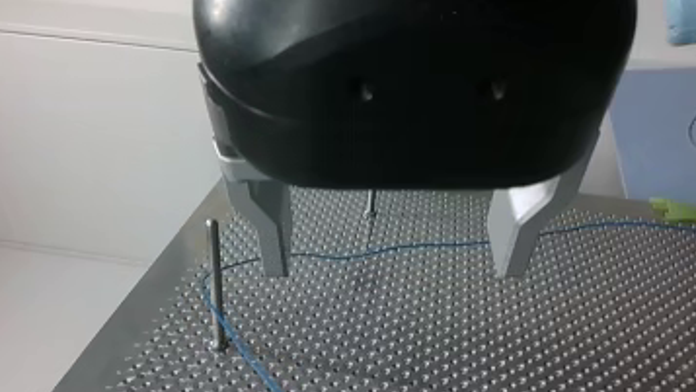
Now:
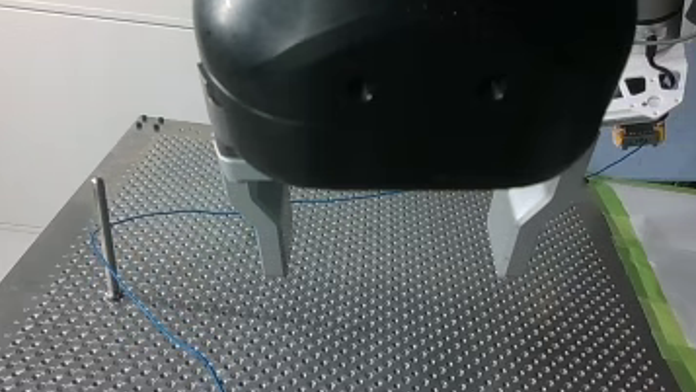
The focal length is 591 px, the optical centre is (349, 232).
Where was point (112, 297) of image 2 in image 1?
[217, 347]
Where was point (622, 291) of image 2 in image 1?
out of view
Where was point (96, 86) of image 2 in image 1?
[195, 122]
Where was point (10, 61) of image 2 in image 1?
[116, 98]
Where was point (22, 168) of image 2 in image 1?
[122, 202]
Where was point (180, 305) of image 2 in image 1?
[288, 358]
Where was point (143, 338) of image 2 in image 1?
out of view
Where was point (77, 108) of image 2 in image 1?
[176, 143]
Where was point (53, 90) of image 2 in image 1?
[155, 126]
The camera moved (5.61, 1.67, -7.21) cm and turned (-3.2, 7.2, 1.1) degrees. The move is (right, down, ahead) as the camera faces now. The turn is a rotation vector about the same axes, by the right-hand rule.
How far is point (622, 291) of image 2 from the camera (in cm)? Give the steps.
Match in image 1: out of view, so can't triangulate
Depth by eye: about 80.7 cm
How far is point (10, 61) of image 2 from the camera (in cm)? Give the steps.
Match in image 1: (116, 98)
Lens distortion: small
With the camera's turn undone = (116, 98) rotated by (3.2, -7.2, -1.1) degrees = (18, 59)
Parallax in x = 18 - 10 = 8 px, too small to triangulate
Depth by eye: about 151.1 cm
